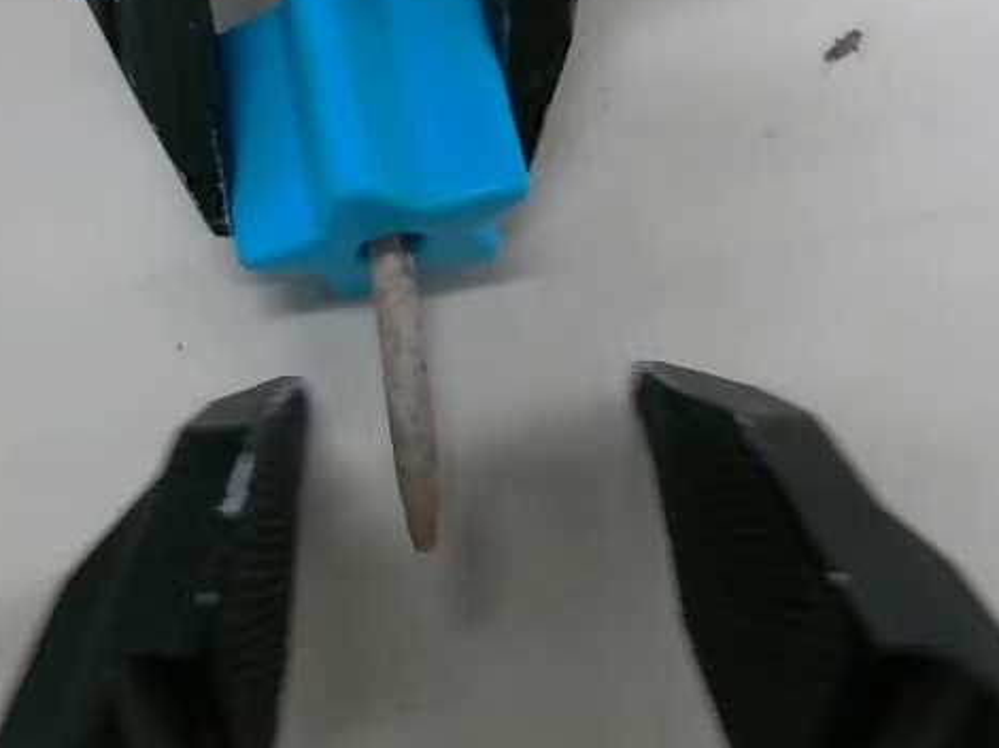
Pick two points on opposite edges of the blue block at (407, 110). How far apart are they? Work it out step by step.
True span ≈ 3.2 cm
Endpoints: (230, 122), (508, 104)
Span in pixels = √((508 − 230)² + (122 − 104)²) = 279 px
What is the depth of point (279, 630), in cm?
8.5
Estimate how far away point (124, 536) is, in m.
0.072
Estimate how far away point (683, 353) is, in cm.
10.3
